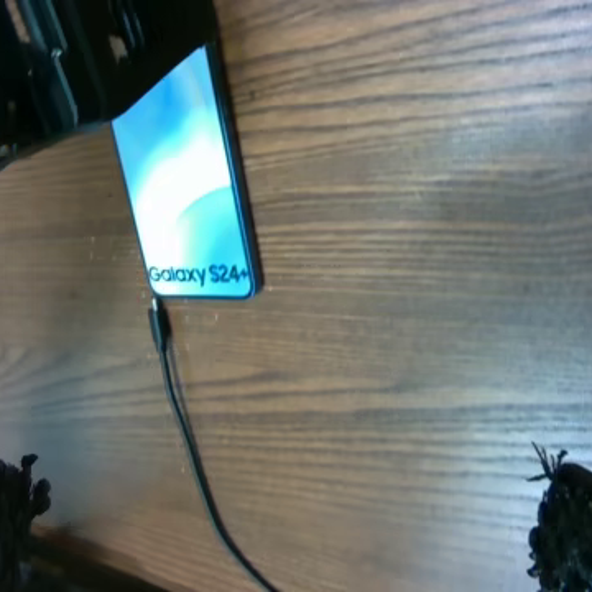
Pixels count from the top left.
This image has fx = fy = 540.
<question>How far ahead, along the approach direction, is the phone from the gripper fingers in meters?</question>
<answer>0.196 m</answer>
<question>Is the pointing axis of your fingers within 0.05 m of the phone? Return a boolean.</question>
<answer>false</answer>
